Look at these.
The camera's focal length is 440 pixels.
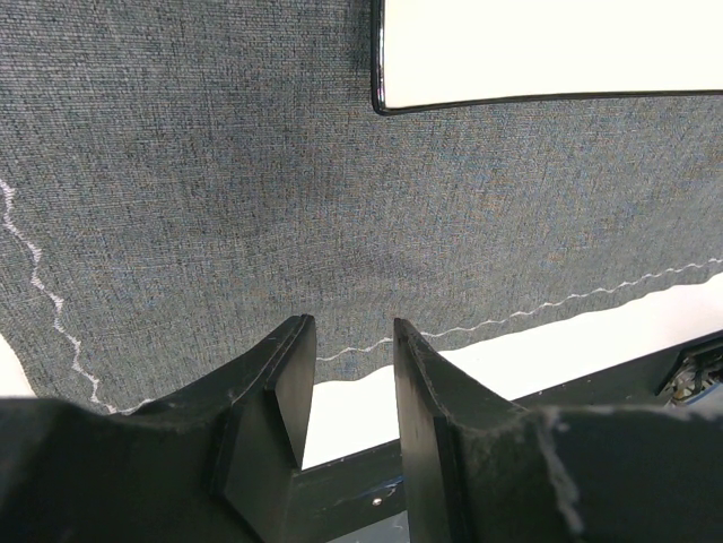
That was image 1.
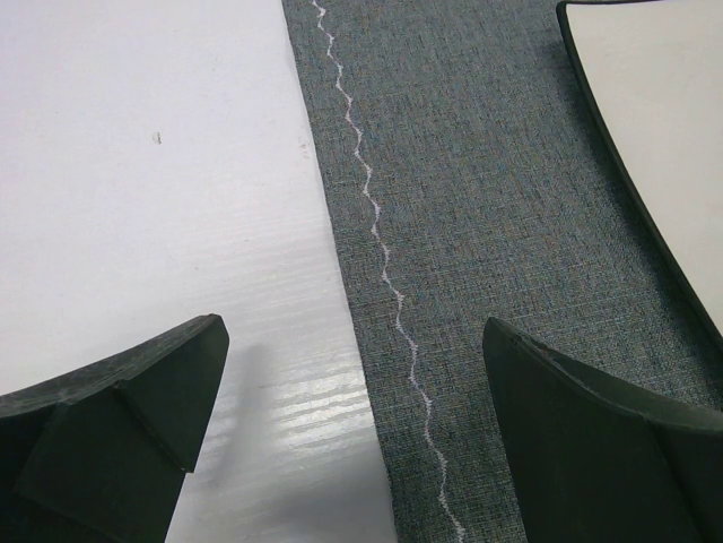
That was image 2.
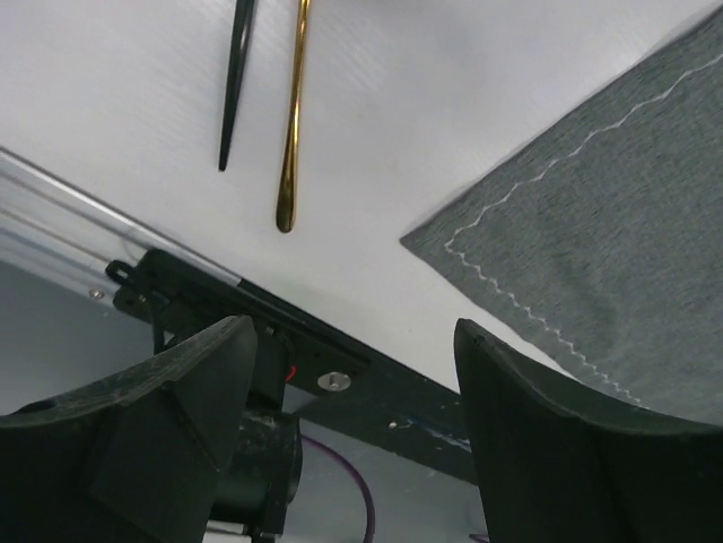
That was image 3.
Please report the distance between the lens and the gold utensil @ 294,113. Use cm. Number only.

22.6

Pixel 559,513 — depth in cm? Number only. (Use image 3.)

6.8

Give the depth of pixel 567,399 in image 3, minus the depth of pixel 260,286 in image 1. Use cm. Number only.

-11.4

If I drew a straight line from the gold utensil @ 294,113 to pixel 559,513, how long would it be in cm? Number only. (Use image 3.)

20.9

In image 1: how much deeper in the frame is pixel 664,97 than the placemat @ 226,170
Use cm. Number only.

5.6

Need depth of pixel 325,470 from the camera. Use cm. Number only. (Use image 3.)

55.1

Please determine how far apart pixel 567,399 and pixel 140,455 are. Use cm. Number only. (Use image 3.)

7.7

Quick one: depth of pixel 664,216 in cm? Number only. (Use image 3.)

27.3

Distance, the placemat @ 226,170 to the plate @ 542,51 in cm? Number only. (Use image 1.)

12.1

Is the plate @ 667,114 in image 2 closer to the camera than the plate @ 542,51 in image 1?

No

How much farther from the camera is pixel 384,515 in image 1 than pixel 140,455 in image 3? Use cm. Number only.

33.0

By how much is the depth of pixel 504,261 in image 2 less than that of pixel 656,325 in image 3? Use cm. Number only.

15.5

